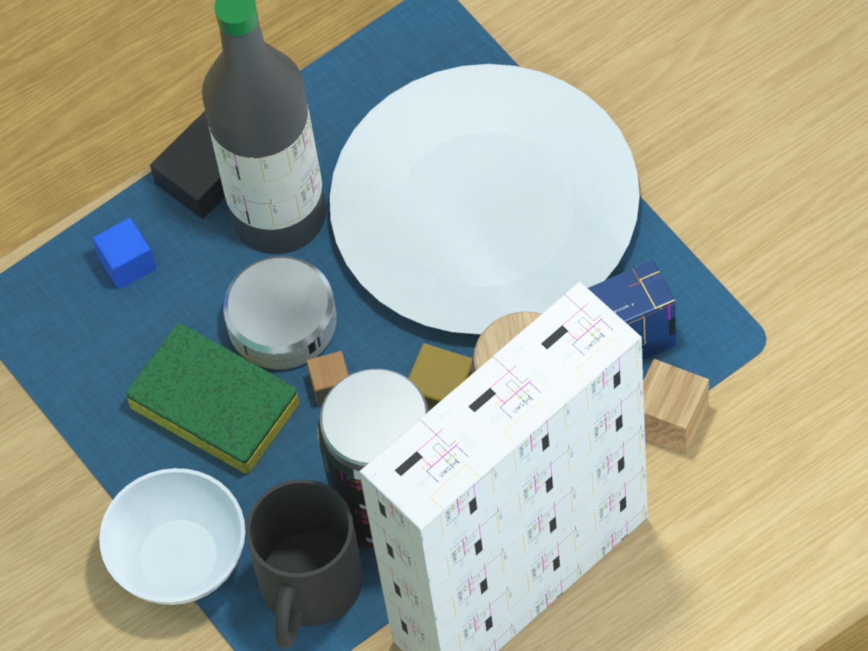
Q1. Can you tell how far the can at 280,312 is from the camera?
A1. 281 cm

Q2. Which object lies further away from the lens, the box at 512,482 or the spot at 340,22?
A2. the spot at 340,22

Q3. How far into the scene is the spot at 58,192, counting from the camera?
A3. 382 cm

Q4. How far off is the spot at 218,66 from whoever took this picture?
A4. 269 cm

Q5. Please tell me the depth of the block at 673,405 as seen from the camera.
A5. 274 cm

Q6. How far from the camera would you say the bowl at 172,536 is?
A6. 276 cm

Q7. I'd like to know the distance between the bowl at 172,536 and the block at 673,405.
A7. 39 cm

